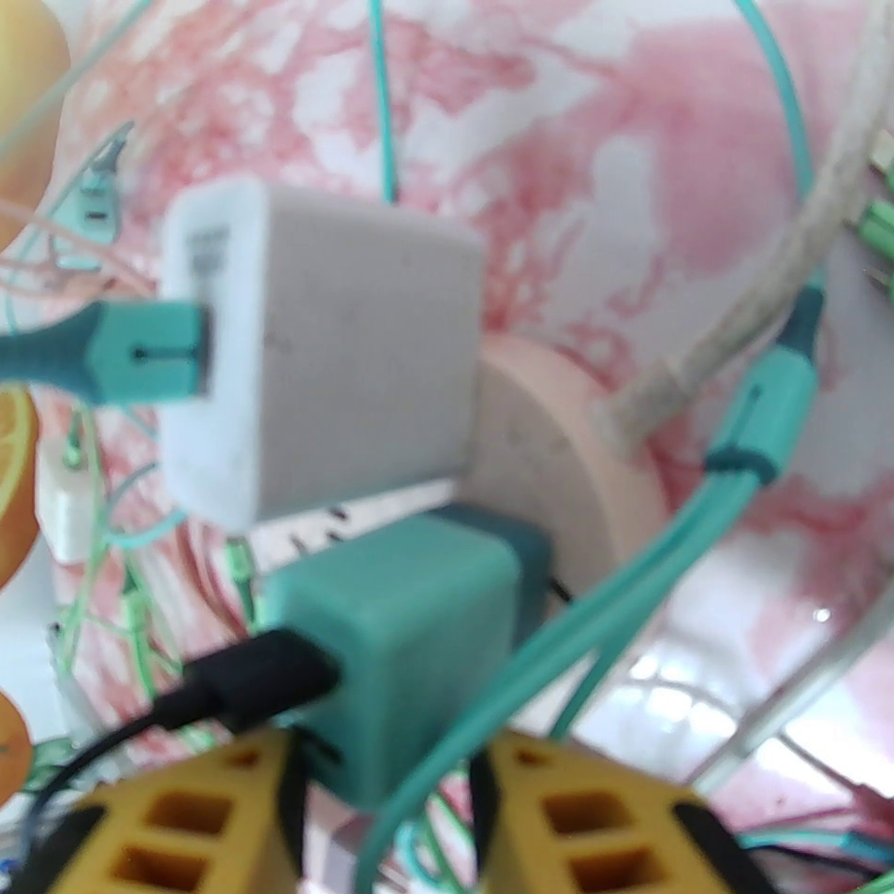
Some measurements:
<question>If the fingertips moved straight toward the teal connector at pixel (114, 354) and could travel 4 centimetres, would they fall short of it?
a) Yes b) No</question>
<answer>a) Yes</answer>
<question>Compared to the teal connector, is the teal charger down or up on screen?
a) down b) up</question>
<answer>a) down</answer>
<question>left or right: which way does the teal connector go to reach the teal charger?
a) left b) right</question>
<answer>b) right</answer>
